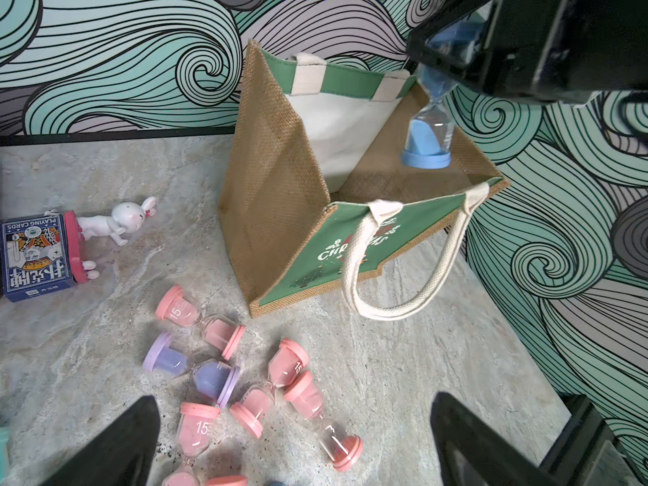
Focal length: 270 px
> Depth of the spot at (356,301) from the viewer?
The spot at (356,301) sits about 24.6 centimeters away.
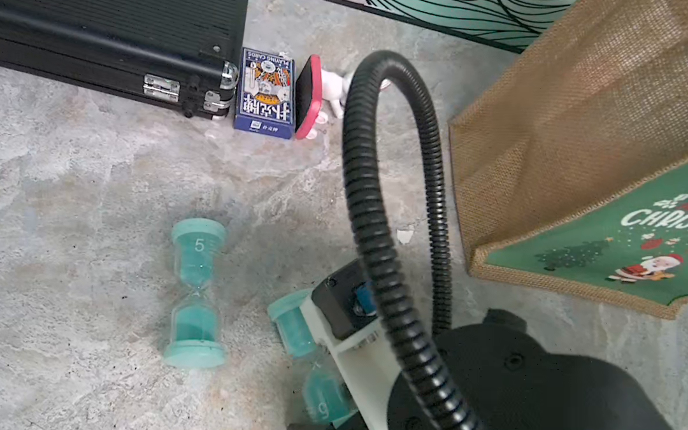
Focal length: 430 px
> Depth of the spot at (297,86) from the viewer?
The spot at (297,86) sits about 44.8 centimeters away.
